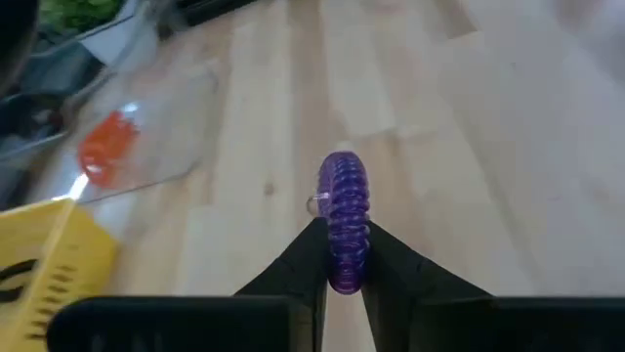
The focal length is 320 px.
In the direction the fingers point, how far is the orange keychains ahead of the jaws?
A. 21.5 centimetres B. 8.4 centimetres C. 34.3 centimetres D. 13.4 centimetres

A.

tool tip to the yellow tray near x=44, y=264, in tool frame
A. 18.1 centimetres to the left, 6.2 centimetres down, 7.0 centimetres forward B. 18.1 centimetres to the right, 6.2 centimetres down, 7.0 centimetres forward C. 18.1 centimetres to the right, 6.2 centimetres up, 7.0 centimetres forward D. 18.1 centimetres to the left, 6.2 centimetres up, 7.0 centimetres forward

A.

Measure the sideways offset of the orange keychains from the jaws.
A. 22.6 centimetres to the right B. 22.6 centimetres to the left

B.

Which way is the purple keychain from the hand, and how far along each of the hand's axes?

0.2 centimetres to the left, 1.5 centimetres up, 1.9 centimetres back

